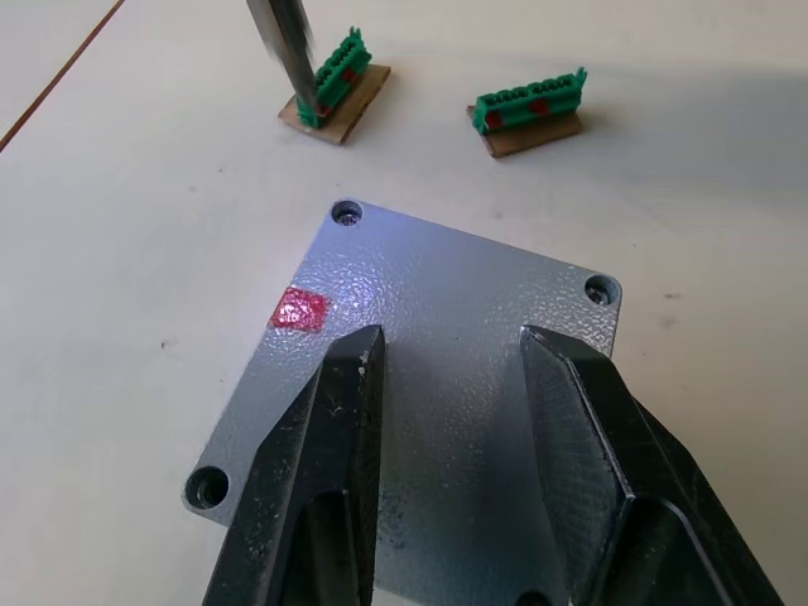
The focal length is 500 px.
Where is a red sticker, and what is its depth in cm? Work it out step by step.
Location: (301, 309)
Edges: (278, 305), (324, 318)
Span in the image = sqrt((324 - 278)^2 + (318 - 305)^2) = 48 px
True span ≈ 1.1 cm
Distance from the camera = focal length * true span / span in the image = 500 * 1.1 / 48 = 11.5 cm
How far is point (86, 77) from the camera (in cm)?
22.3
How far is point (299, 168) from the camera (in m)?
0.20
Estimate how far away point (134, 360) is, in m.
0.16
